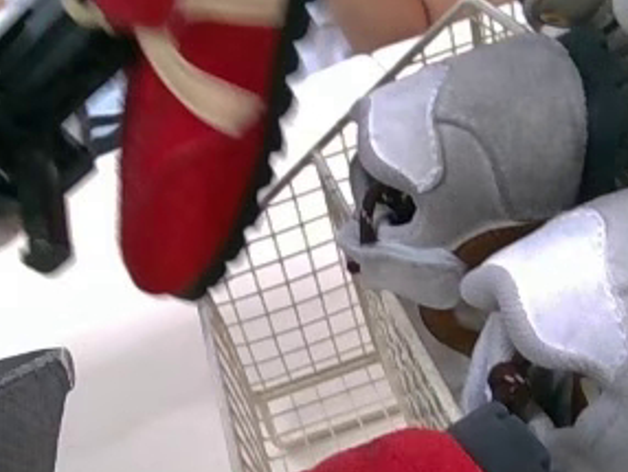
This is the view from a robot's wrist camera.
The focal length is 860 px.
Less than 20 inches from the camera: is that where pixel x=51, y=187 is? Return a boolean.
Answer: true
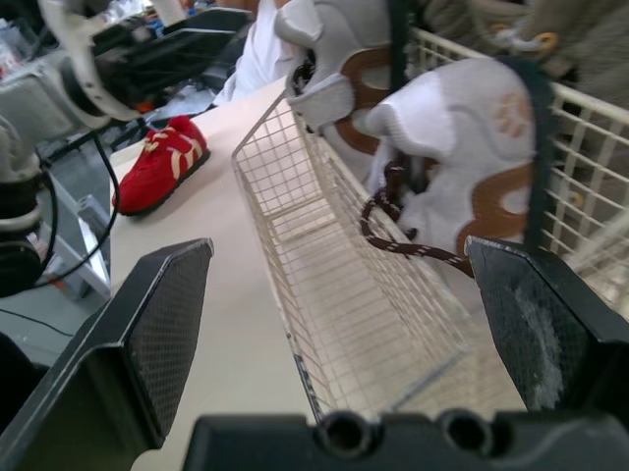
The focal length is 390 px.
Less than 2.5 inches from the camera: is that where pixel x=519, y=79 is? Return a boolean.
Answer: false
